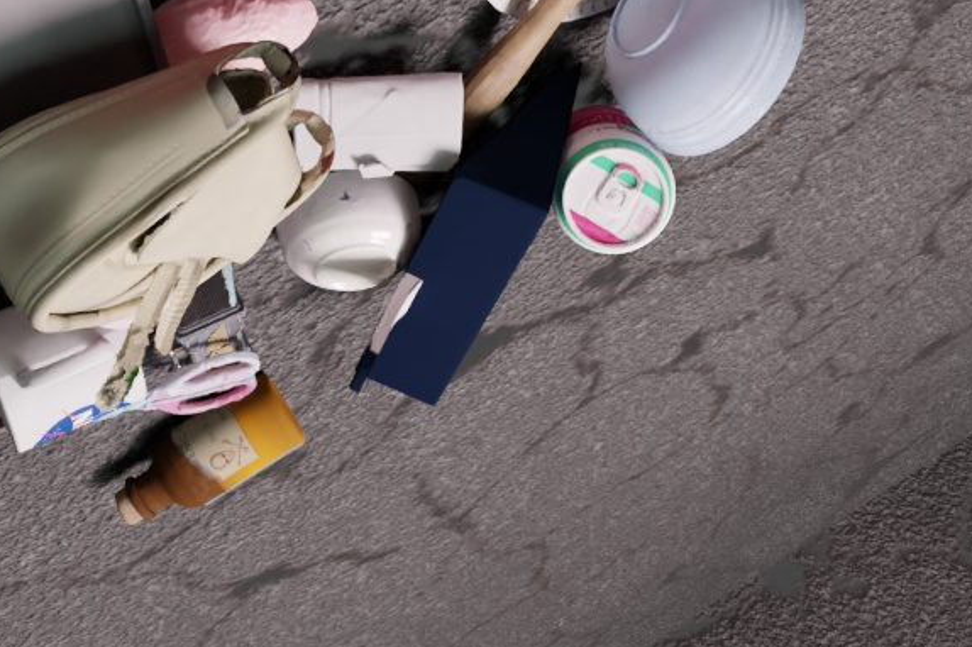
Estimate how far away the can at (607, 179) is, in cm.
115.7
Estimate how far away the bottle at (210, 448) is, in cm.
126.6
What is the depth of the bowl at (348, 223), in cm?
111.5
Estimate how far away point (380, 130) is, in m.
1.02
